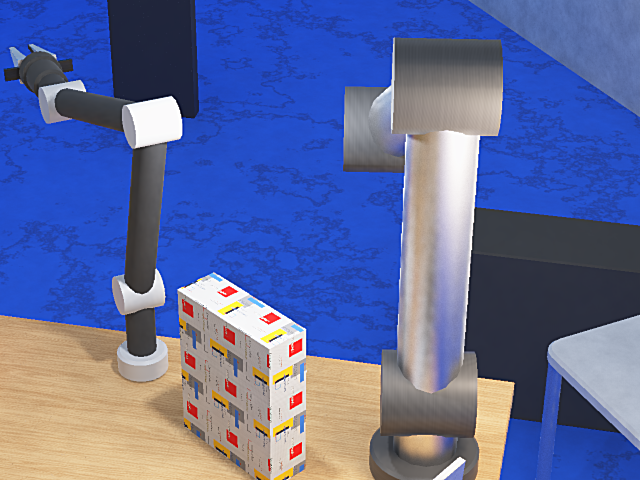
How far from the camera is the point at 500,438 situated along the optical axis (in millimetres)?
1988

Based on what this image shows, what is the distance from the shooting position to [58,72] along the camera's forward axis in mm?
2198

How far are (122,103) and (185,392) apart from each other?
38.6cm

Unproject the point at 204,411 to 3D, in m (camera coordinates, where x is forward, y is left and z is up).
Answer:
(1.948, 0.149, -0.221)

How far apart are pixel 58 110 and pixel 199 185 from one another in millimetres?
2107

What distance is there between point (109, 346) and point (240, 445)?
0.334 m

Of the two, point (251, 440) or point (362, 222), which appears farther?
point (362, 222)

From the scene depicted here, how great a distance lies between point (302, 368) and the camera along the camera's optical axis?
6.044ft

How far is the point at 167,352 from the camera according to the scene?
2098 millimetres

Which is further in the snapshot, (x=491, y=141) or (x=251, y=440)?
(x=491, y=141)

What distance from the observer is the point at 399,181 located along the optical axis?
4242 mm

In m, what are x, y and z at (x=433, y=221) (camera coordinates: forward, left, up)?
(1.697, -0.128, 0.021)

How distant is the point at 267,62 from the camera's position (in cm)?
490.8

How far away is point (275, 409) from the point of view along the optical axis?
1.837m

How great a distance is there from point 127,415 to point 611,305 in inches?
55.33

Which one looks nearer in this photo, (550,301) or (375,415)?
(375,415)

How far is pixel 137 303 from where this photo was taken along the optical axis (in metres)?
2.020
